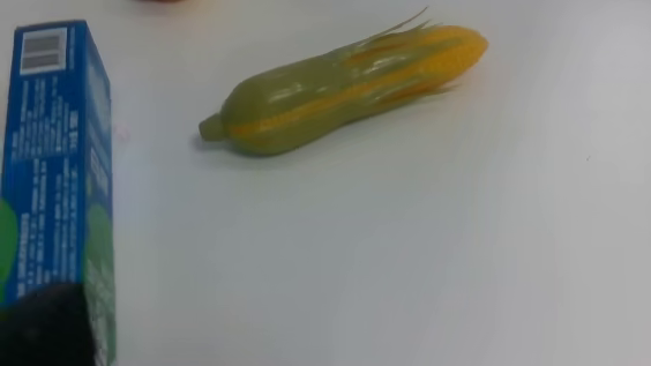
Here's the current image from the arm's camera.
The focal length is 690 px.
Operator: What is the remaining forward travel for the fingers to reach the blue box at pixel [58, 191], in centimetres?
Robot: 22.1 centimetres
Operator: How much do the fingers need to go left or right to get in line with the blue box at pixel [58, 191], in centimetres?
Robot: Left by 15.8 centimetres
